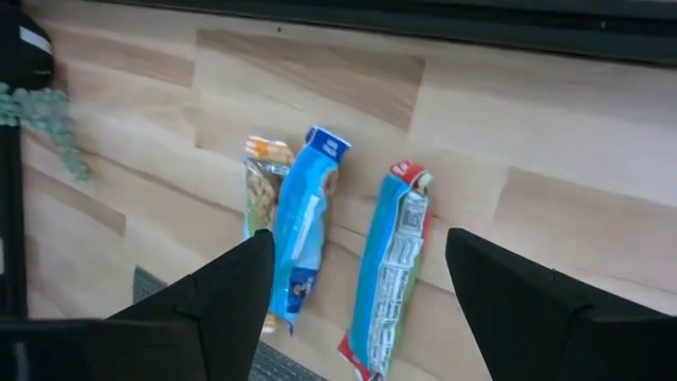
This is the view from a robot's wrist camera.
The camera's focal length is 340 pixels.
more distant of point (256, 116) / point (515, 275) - Point (256, 116).
